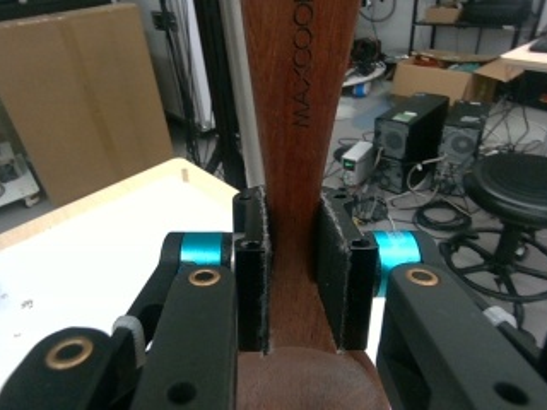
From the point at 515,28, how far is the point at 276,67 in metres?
3.12

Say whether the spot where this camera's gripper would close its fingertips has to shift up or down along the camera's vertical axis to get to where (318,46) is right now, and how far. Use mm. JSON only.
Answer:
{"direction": "up", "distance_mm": 36}

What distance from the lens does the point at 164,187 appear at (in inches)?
29.95

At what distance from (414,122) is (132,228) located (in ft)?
4.47

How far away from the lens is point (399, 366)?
6.8 centimetres

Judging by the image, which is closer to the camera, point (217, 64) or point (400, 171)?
point (217, 64)

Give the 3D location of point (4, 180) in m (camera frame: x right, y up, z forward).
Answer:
(-1.538, 0.142, 2.019)

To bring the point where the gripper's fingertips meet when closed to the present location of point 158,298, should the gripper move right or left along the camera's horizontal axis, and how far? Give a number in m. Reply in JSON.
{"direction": "left", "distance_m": 0.025}

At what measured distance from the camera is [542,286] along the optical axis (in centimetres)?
127.6

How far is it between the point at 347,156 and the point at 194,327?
1.85 metres

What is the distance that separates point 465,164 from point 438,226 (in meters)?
0.30

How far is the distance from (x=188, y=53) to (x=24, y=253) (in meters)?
1.24

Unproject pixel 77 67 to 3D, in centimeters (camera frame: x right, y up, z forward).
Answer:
(-94.6, 66.5, 173.0)

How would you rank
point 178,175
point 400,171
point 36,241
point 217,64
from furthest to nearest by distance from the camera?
point 400,171, point 217,64, point 178,175, point 36,241

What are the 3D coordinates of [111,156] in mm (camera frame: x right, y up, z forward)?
(-902, 272, 2018)

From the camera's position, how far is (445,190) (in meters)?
1.75

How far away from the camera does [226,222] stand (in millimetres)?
639

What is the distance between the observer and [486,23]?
256.8 centimetres

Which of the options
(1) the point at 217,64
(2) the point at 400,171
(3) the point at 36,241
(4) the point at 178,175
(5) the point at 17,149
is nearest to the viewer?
(3) the point at 36,241

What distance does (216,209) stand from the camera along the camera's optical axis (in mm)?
678

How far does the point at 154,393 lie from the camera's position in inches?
1.69

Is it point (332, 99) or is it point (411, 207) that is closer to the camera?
point (332, 99)

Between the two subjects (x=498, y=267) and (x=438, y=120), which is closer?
(x=498, y=267)

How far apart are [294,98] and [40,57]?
199.2 centimetres

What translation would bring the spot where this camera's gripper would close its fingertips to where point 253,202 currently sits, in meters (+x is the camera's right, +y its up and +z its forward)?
(-0.007, 0.007, -0.017)

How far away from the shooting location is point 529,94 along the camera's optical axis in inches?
100.23

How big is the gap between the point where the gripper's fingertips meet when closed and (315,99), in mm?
47
